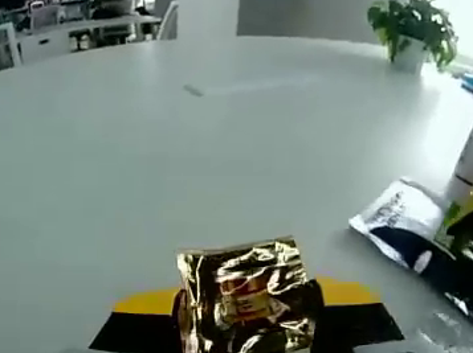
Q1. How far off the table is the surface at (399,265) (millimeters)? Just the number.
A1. 0

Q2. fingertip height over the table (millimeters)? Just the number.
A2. 37

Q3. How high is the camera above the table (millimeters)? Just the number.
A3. 145

